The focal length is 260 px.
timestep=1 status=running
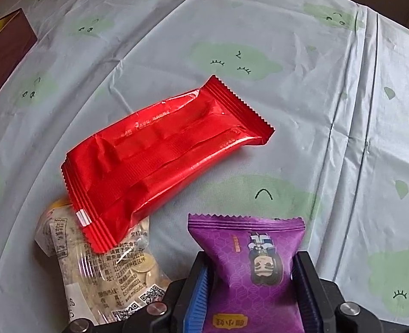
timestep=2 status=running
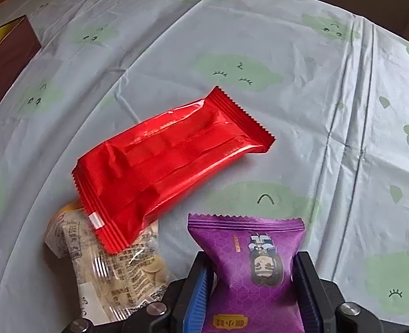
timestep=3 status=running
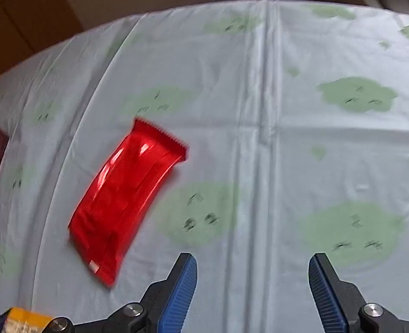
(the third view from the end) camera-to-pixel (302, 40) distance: 20.1 cm
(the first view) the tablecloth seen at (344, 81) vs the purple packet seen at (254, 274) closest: The purple packet
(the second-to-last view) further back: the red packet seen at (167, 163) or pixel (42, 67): Pixel (42, 67)
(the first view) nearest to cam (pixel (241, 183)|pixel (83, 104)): Pixel (241, 183)
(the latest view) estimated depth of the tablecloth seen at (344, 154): 17.0 cm
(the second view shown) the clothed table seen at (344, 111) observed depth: 17.9 cm
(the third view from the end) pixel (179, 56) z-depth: 20.0 cm
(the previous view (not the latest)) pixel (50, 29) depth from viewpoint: 29.4 cm
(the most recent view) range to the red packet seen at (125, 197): 18.1 cm
